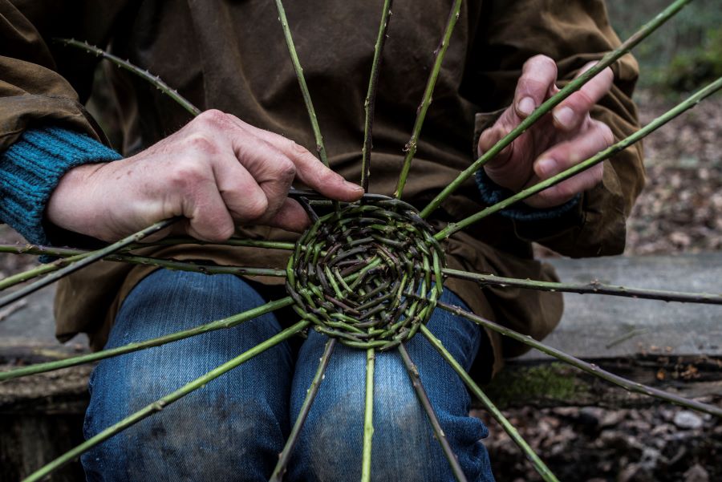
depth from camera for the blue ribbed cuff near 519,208 Approx. 666 mm.
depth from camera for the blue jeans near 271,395 Approx. 616 mm.
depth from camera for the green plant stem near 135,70 Approx. 642 mm.
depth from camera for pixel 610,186 Approx. 674 mm.
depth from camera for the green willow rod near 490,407 Approx. 539 mm.
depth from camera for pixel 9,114 Approx. 565 mm.
